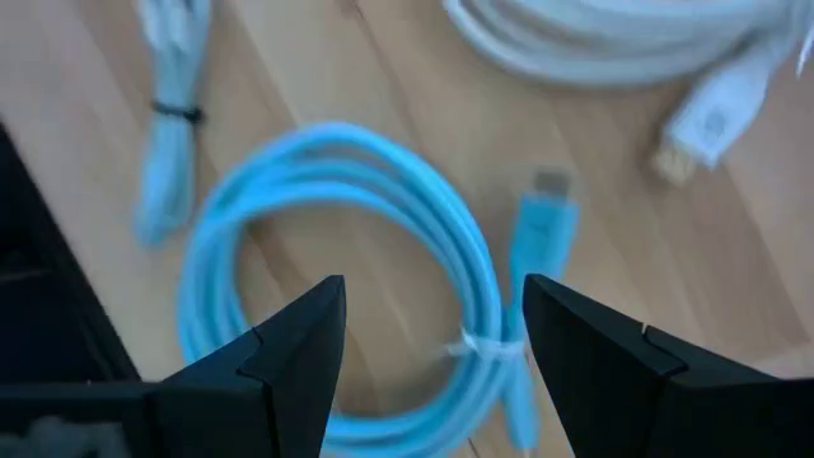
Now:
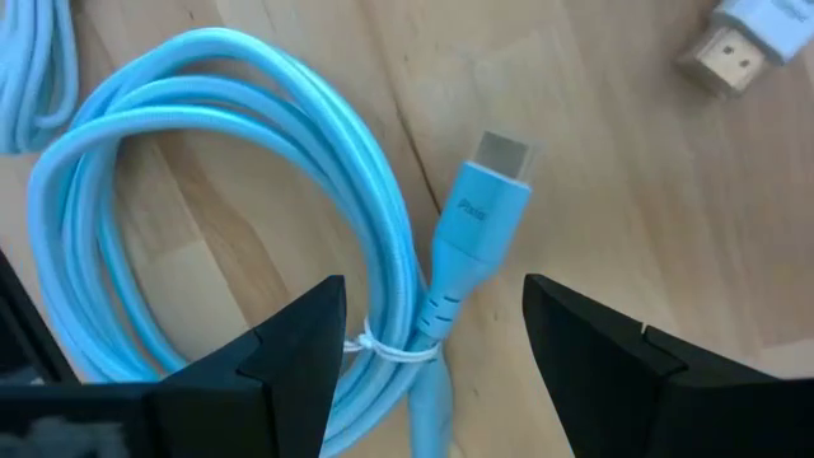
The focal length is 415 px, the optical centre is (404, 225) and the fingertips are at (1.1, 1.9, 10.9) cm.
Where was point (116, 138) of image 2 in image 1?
[244, 221]
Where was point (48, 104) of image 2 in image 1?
[175, 209]
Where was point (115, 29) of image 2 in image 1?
[222, 153]
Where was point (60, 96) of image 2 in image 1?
[180, 206]
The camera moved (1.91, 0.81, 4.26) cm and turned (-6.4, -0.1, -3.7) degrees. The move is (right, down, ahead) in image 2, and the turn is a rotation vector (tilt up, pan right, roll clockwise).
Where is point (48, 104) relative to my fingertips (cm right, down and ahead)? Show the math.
Match in image 1: (175, 209)
Lens distortion: small
Without the rotation = (175, 209) rotated by (6.4, 0.1, 3.7) degrees = (176, 147)
Shift in x = 176 − 48 = 128 px
Pixels from centre = 176 − 404 = -228 px
Depth = (focal length × move right − pixels from centre × move ahead) / shift = (415 × 1.91 − (-228) × 4.26) / 128 = (792.65 − (-971.28)) / 128 = 1763.93 / 128 = 13.8 cm
Right of the camera ≈ -12.0 cm
Down from the camera ≈ -4.1 cm
Offset = (right, down, depth) − fingertips = (-12.0, -4.1, 13.8) − (1.1, 1.9, 10.9) = (-13.1, -6.0, 2.9) cm
Between the fingers? no
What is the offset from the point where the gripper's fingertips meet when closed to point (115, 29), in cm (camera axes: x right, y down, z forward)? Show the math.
Match in image 1: (222, 153)
Lens distortion: small
Without the rotation = (222, 153) rotated by (6.4, 0.1, 3.7) degrees = (224, 92)
Shift in x = 224 − 115 = 109 px
Pixels from centre = 224 − 404 = -180 px
Depth = (focal length × move right − pixels from centre × move ahead) / shift = (415 × 1.91 − (-180) × 4.26) / 109 = (792.65 − (-766.8)) / 109 = 1559.45 / 109 = 14.3 cm
Right of the camera ≈ -10.1 cm
Down from the camera ≈ -6.9 cm
Offset = (right, down, depth) − fingertips = (-10.1, -6.9, 14.3) − (1.1, 1.9, 10.9) = (-11.2, -8.8, 3.4) cm
Between the fingers? no
